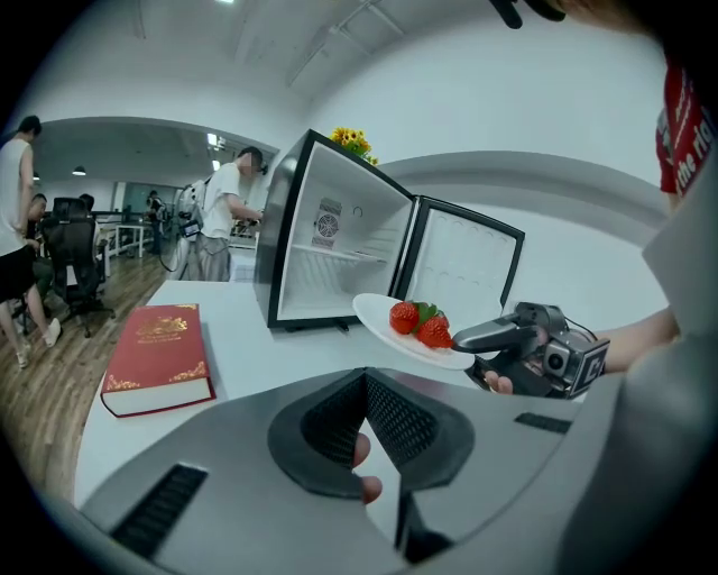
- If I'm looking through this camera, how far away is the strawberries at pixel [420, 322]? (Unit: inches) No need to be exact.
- 6 in
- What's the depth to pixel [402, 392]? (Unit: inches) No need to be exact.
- 3 in
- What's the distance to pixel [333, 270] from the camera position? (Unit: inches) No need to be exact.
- 27 in
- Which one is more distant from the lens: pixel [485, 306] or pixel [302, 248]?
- pixel [485, 306]
